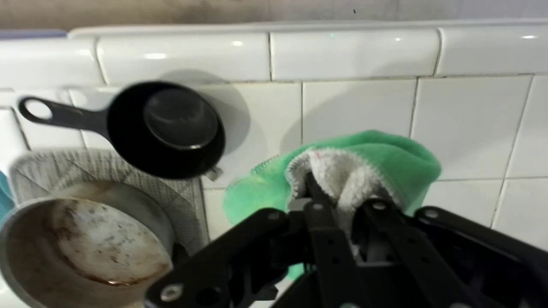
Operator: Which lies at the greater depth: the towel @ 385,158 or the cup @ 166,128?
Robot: cup
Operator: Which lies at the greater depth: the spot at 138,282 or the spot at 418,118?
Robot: spot at 138,282
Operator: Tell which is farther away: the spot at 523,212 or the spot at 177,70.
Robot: spot at 523,212
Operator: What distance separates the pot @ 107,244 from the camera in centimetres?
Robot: 35.7
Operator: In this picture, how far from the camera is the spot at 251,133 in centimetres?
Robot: 32.0
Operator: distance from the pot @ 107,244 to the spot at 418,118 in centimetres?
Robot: 36.5
